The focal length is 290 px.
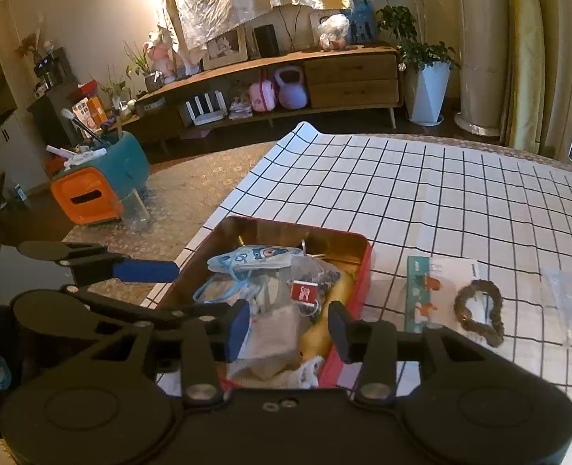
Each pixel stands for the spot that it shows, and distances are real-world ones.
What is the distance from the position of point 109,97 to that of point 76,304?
2587 millimetres

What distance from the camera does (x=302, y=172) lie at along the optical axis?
1.703 feet

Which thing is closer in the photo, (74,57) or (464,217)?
(464,217)

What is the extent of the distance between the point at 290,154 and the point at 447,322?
16.94 inches

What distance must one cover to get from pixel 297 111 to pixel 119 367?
1727 millimetres

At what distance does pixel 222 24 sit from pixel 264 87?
533 mm

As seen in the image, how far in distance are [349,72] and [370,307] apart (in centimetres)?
146.2

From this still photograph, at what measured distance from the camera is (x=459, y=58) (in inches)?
49.30

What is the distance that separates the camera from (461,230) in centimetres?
34.5

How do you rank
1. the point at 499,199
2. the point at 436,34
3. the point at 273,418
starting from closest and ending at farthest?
the point at 273,418
the point at 499,199
the point at 436,34

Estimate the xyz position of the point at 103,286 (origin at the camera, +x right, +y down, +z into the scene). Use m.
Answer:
(-0.303, 0.087, 0.415)

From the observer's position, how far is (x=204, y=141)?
1.912 metres

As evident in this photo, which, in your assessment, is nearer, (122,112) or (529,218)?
(529,218)

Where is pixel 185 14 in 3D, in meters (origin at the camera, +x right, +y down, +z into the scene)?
(-0.638, -1.378, 1.410)

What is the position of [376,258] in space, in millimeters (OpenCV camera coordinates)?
(110, 32, 346)

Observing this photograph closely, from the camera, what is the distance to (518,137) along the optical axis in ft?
3.682

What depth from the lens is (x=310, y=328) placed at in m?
0.239

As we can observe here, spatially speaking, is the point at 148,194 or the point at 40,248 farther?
the point at 148,194

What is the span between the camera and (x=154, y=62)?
1.679 meters

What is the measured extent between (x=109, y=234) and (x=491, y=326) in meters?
0.637

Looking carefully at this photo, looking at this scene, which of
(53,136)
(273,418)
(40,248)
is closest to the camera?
(273,418)

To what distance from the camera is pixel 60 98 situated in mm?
1782

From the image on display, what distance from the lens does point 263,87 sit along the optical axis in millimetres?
1561
